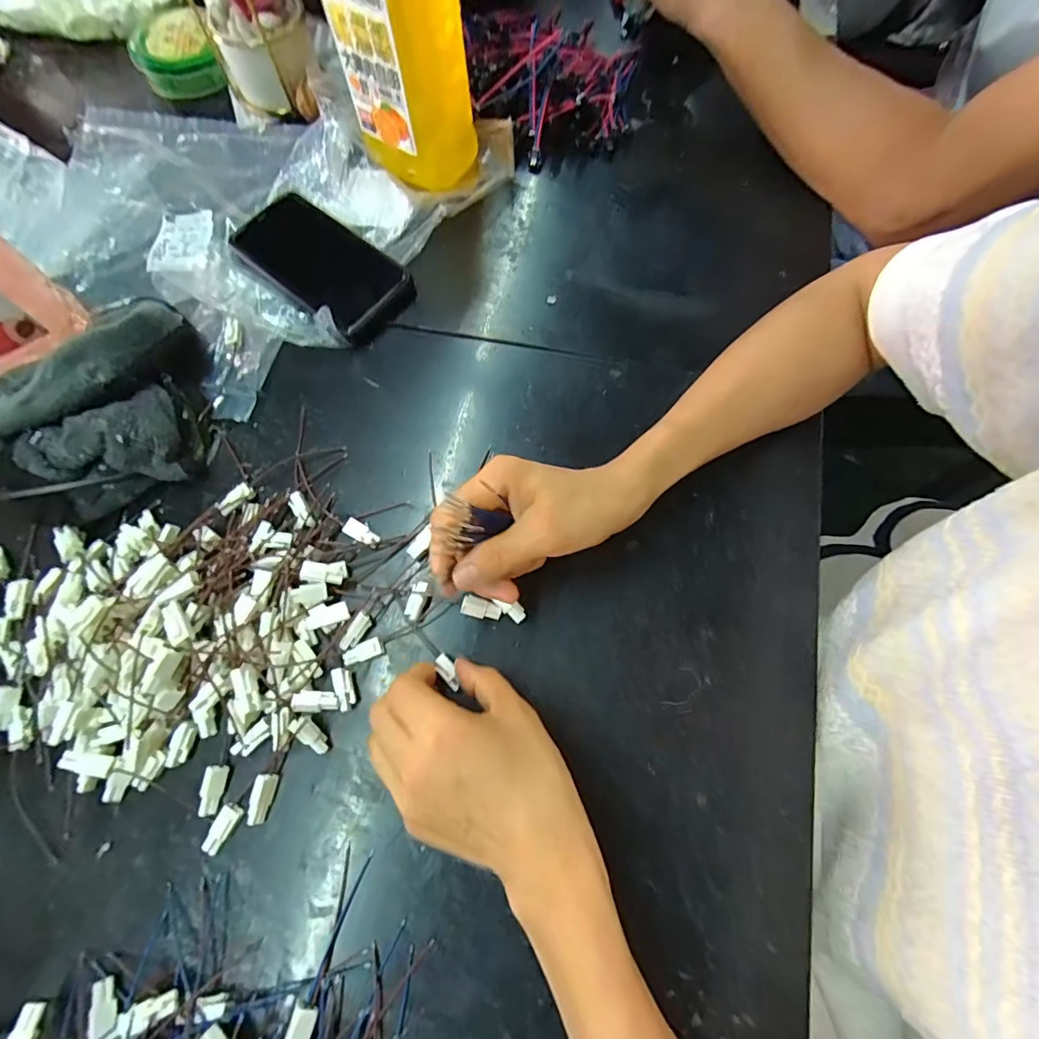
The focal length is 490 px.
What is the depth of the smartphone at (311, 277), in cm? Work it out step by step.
Edges: (255, 215), (394, 319)
Physical size across the view ≈ 14.1 cm
Size in pixels = √((394 - 255)² + (319 - 215)²) = 174 px
Depth = focal length · physical size / size in pixels = 490 · 14.1 / 174 = 39.7 cm
